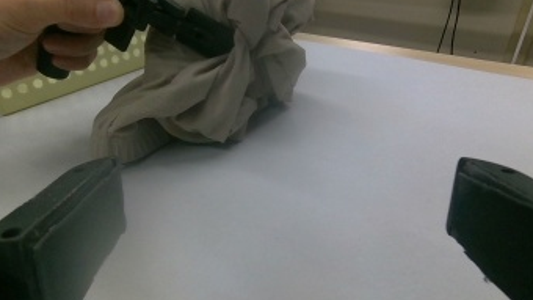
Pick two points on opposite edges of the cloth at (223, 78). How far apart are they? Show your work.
Physical size ≈ 11.0 cm
Edges: (148, 35), (269, 104)
Apparent size = √((269 - 148)² + (104 - 35)²) = 139 px
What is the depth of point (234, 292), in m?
0.164
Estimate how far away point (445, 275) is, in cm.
16.3
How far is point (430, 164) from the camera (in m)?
0.235
